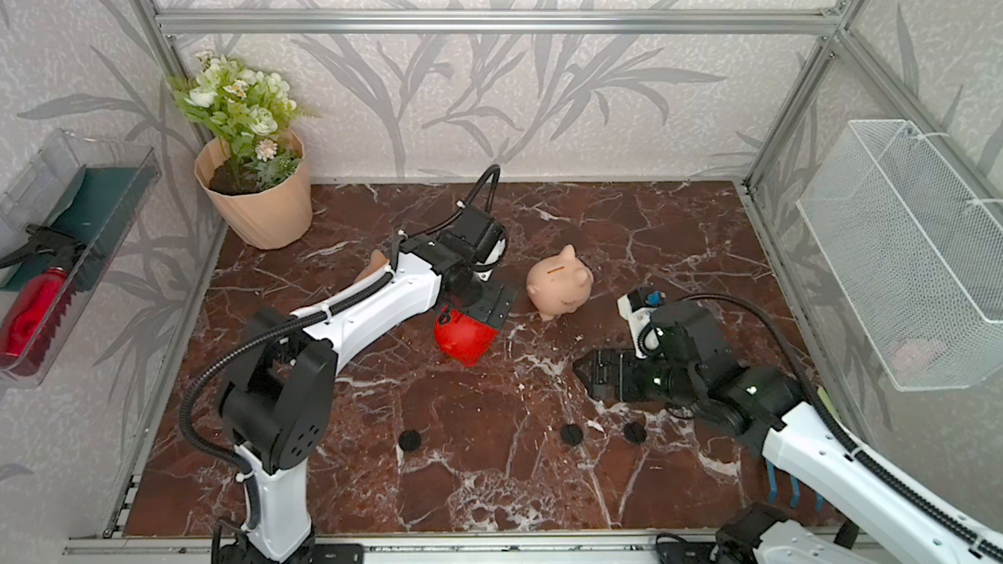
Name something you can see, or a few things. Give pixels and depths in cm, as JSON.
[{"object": "pale pink piggy bank", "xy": [556, 285], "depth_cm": 95.8}, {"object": "terracotta pot with flowers", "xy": [256, 170], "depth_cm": 101.1}, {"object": "green cloth in tray", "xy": [96, 209], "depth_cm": 75.8}]
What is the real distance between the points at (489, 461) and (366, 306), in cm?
42.9
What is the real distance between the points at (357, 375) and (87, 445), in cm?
40.4
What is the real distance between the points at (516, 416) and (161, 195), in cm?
75.6
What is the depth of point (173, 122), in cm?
106.2
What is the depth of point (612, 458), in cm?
85.5
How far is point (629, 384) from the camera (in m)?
0.70
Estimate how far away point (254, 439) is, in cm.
49.6
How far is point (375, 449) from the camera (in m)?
0.86
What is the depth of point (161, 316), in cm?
101.8
